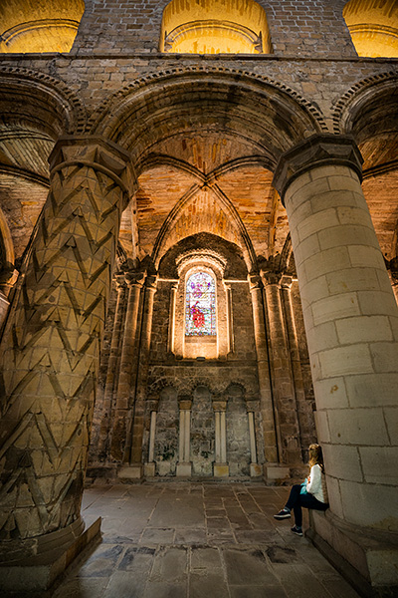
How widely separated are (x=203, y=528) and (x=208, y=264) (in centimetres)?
763

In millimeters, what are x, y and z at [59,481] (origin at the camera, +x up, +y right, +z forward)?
(-1604, -1228, 2406)

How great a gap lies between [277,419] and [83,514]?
4672 millimetres

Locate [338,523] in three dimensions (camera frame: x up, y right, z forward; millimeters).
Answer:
(-1947, 1213, 2377)

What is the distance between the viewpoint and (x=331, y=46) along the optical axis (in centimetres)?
530

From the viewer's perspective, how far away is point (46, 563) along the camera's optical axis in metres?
2.01

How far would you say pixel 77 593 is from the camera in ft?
6.47

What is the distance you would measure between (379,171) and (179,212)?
17.5 feet

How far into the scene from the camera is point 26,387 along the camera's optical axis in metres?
2.52

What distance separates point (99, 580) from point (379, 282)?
3647 mm

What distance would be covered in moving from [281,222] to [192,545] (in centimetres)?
755

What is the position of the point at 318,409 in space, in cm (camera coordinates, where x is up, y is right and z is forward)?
(-114, 124, 284)

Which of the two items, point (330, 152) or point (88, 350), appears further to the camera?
point (330, 152)

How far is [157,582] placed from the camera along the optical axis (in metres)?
2.15

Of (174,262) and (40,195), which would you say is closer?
(40,195)

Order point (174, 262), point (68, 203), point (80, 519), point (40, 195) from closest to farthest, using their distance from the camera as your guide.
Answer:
point (80, 519) < point (68, 203) < point (40, 195) < point (174, 262)

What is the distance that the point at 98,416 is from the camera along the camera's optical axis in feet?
23.3

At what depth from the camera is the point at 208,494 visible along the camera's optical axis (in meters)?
5.16

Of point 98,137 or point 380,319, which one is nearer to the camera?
point 380,319

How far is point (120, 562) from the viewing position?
2434 millimetres

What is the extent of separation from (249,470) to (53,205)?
7215 mm

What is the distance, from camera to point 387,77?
15.3 ft

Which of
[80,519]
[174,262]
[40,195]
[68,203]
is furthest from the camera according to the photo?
[174,262]
